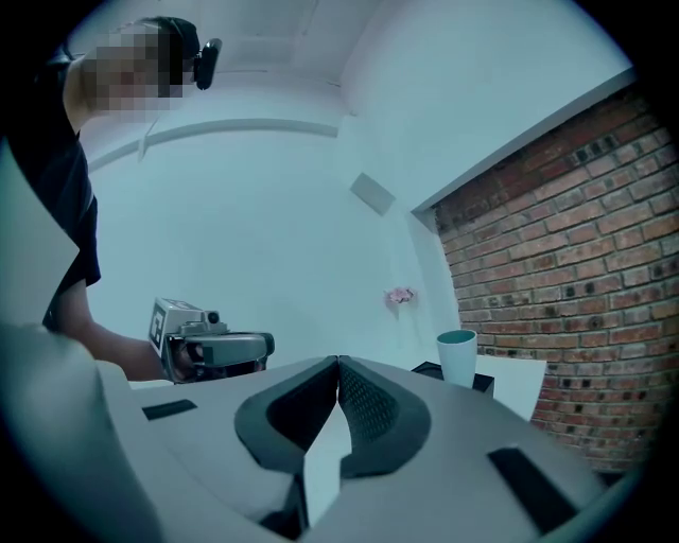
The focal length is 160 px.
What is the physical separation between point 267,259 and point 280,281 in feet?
0.325

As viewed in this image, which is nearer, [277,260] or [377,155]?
[277,260]

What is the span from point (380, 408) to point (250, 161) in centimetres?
94.6

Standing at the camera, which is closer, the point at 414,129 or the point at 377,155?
the point at 414,129

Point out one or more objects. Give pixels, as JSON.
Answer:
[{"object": "cup", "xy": [458, 357]}]

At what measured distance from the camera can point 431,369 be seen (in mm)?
349

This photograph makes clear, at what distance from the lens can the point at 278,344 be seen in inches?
20.71

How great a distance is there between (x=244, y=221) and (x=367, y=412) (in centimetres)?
70.0

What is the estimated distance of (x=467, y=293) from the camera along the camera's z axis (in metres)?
0.622

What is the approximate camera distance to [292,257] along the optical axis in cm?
61.5

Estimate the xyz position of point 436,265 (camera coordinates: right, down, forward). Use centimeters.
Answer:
(45.6, -3.2, 69.6)

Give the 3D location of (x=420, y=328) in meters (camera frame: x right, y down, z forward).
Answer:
(0.357, 0.249, 0.651)

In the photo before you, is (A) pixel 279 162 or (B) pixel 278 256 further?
(A) pixel 279 162

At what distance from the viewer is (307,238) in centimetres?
65.5

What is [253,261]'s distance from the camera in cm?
55.6

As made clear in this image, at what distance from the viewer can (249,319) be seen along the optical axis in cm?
51.0

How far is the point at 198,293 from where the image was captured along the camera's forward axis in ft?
1.508

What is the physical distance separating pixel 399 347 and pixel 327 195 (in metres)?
0.810
